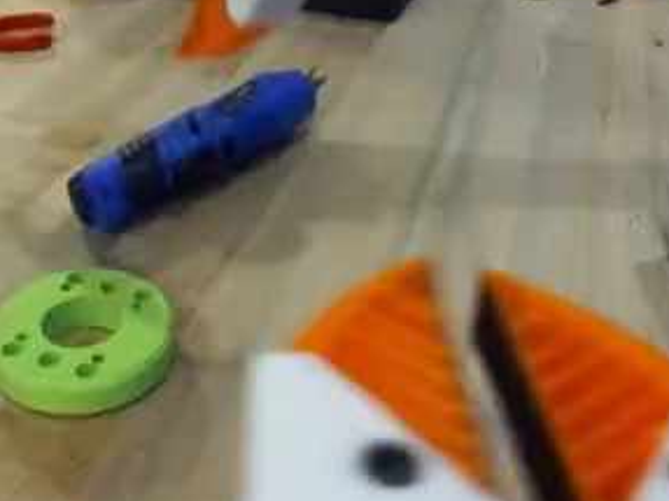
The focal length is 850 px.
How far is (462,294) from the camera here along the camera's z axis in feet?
1.53

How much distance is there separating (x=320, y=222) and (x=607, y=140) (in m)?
0.24

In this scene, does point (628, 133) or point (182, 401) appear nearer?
point (182, 401)

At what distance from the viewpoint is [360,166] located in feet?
1.89

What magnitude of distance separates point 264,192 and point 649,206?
9.55 inches

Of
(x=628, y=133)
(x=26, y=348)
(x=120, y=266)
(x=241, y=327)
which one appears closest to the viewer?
(x=26, y=348)

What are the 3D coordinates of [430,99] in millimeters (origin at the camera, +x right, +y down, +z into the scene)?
(73, -117, 668)

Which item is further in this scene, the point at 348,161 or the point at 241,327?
the point at 348,161

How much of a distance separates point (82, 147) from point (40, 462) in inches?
10.93

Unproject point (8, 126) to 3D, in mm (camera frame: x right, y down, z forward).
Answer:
(-234, -89, 589)

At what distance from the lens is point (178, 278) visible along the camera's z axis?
0.46 m

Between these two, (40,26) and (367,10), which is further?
(367,10)

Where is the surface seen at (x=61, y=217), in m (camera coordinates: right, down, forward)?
(-0.165, -0.020, 0.499)

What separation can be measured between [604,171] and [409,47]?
0.23 meters

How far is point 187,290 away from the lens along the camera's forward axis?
0.45 metres

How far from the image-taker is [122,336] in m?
0.39

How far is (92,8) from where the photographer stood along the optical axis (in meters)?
0.79

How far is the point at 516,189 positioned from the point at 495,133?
0.255 ft

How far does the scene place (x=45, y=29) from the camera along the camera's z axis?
730mm

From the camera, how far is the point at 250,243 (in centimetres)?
49.1

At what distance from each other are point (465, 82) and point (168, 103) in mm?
239

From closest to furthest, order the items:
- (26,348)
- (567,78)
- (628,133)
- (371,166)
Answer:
(26,348)
(371,166)
(628,133)
(567,78)

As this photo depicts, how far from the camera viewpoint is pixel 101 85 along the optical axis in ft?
2.14
